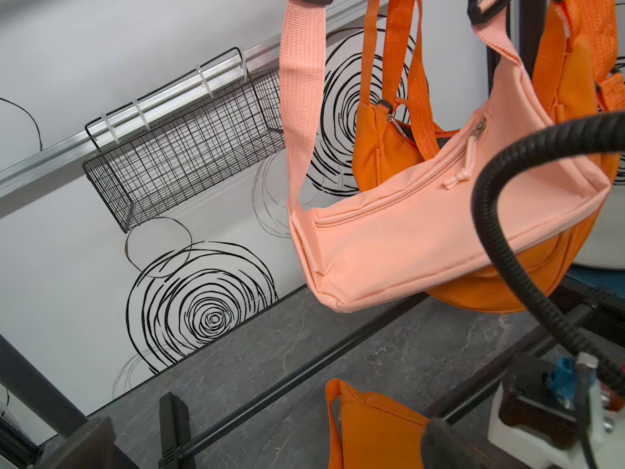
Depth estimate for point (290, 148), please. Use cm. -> About 28.8cm
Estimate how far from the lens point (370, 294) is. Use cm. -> About 28.3cm
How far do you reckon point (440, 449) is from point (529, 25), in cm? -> About 40.4cm
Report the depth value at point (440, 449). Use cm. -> About 8.9cm
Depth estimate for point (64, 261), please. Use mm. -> About 507mm
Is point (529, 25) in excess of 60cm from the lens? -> Nope
